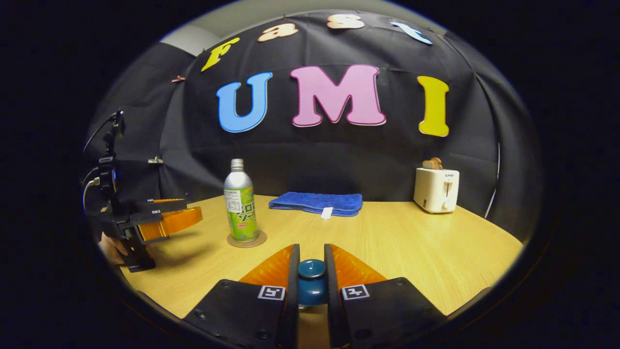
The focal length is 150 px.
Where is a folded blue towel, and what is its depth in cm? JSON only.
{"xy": [317, 202], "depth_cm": 60.7}
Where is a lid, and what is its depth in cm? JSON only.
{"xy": [311, 274], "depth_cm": 9.0}
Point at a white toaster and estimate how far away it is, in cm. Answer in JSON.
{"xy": [436, 189], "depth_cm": 38.9}
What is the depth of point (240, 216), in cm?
28.7
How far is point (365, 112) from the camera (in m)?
0.53
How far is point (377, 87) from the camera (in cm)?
47.3
